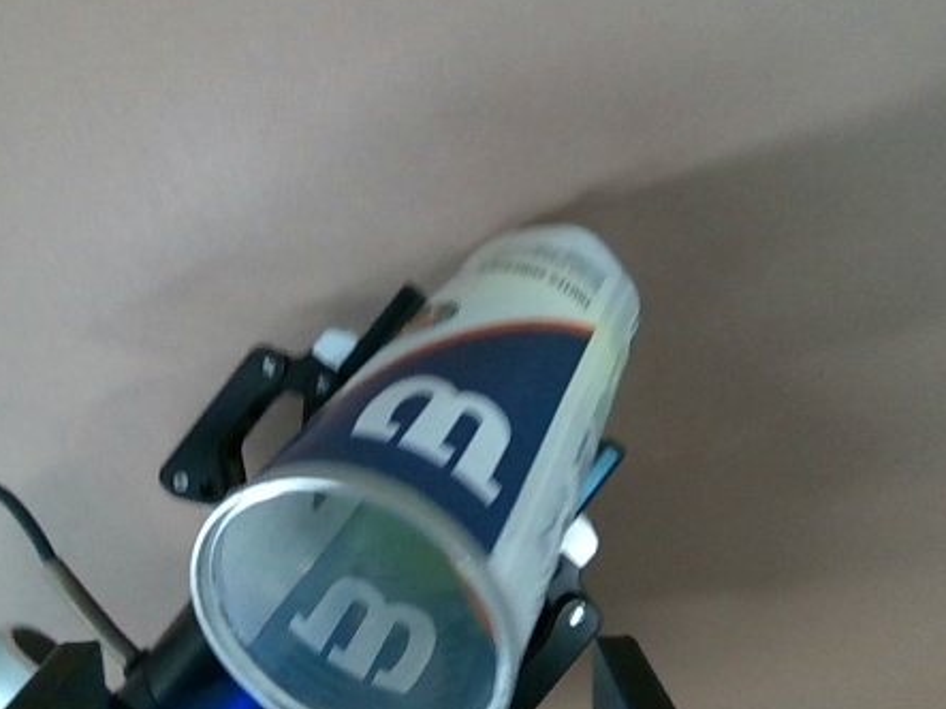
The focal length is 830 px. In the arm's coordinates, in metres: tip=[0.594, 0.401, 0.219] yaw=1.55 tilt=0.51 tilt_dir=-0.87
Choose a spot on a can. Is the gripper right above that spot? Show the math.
Can: pixel (368, 581)
Spot straight below the gripper: (573, 285)
Offset right in the picture ≈ -0.014 m
Offset up in the picture ≈ -0.017 m
Picture right, in the arm's axes = (cos(yaw), sin(yaw)) = (cos(1.55), sin(1.55)) = (0.021, 1.000)
Picture up, in the arm's axes = (-sin(yaw), cos(yaw)) = (-1.000, 0.021)
Move = offset right · picture right + offset up · picture up = -0.014 · (0.021, 1.000) + (-0.017) · (-1.000, 0.021) = (0.017, -0.014) m
Target = tip + move = (0.594, 0.401) + (0.017, -0.014) = (0.611, 0.387) m
Length of the move = √(0.017² + (-0.014)²) = 0.022 m
Lined up (within 0.02 m)? 0.022 ≥ 0.02, so no
